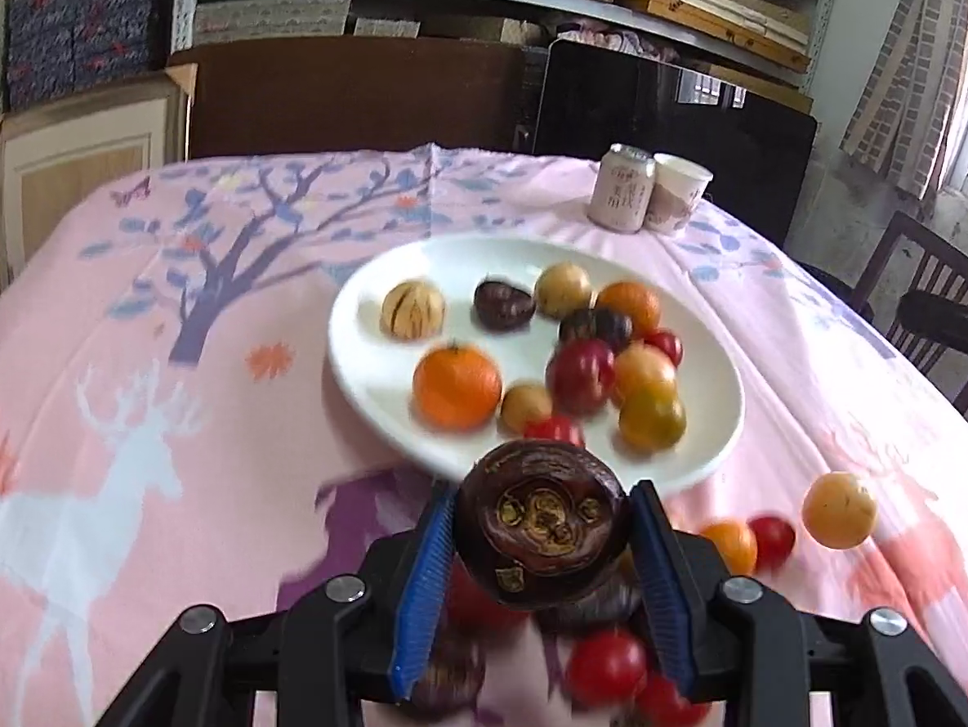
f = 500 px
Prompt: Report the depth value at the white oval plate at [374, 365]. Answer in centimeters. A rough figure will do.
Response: 28 cm.

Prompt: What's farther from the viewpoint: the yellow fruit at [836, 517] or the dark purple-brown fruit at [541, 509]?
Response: The yellow fruit.

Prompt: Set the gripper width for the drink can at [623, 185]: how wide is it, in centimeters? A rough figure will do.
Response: 6 cm.

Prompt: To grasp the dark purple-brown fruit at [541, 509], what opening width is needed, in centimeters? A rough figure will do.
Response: 4 cm.

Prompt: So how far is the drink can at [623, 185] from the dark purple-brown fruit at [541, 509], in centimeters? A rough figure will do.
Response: 48 cm.

